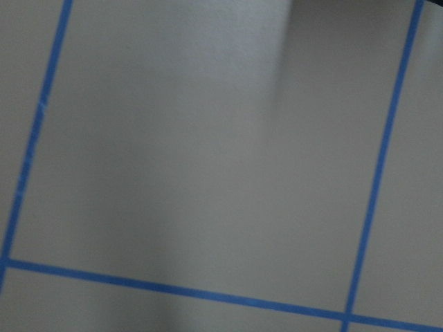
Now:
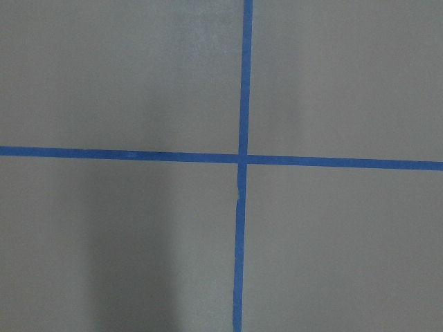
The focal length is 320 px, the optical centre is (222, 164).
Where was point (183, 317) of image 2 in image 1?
out of view
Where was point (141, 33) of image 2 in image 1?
[285, 196]
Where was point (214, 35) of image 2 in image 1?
[349, 207]
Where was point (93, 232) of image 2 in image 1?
out of view
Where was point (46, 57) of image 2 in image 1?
[196, 207]
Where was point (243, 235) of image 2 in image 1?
out of view
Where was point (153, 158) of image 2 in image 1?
[279, 313]
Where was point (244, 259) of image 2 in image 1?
out of view
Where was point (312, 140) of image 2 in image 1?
[417, 311]
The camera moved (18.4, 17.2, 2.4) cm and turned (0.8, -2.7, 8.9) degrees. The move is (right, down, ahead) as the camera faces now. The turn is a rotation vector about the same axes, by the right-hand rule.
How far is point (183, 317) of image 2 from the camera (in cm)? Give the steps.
Same point in image 1: out of view, so can't triangulate
Depth by eye: about 34.1 cm
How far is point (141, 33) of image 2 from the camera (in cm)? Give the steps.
Same point in image 1: (285, 196)
Lens distortion: small
With the camera's turn undone = (285, 196) rotated by (-0.8, 2.7, -8.9) degrees = (305, 189)
Disparity in x = 305 - 141 = 164 px
Pixels from centre = 305 - 222 = 83 px
Depth = (focal length * move right - pixels from centre * move ahead) / disparity = (320 * 18.4 - 83 * 2.4) / 164 = (5888 - 199.2) / 164 = 5688.8 / 164 = 34.7 cm
